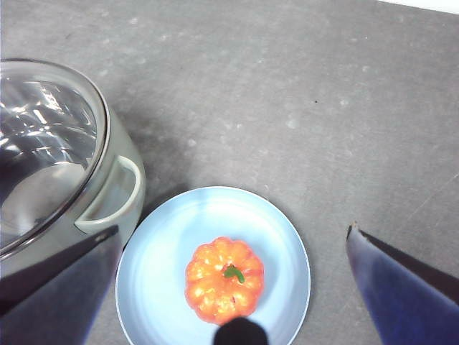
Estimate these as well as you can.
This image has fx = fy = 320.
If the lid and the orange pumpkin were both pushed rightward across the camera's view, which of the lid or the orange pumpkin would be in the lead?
The orange pumpkin
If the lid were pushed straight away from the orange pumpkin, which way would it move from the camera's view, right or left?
Left
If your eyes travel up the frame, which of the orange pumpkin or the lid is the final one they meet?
The lid
